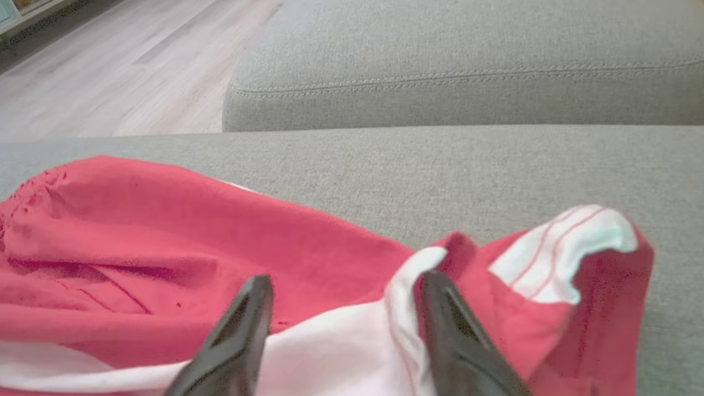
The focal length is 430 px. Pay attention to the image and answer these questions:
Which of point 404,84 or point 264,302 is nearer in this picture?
point 264,302

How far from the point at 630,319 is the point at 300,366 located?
0.104 meters

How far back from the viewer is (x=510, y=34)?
45.4 centimetres

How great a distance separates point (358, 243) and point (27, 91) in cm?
203.1

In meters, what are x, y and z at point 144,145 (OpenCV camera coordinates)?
(-0.170, -0.042, 0.353)

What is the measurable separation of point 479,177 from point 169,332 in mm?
179

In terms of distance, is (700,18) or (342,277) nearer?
(342,277)

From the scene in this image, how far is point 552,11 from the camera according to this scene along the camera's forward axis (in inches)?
18.38

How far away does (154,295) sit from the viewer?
173mm

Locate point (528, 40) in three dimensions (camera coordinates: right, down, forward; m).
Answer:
(0.172, -0.153, 0.444)

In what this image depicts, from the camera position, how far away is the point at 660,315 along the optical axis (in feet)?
0.522

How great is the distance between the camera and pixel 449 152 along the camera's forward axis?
27.5 cm

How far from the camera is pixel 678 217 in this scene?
20.2cm

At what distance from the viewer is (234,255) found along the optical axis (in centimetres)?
18.9

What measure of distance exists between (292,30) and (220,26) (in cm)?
148.1

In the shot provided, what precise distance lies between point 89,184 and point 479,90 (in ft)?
1.175

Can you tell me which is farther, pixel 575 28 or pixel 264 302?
pixel 575 28

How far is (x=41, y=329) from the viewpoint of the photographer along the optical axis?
0.143 meters

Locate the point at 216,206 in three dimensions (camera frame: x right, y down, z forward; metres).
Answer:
(-0.061, 0.004, 0.192)

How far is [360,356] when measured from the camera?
115mm

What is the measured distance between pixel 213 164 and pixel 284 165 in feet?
0.177

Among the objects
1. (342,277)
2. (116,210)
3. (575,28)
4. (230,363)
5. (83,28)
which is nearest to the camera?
(230,363)

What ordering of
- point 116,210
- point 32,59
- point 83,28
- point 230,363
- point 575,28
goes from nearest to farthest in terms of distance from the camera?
point 230,363, point 116,210, point 575,28, point 32,59, point 83,28
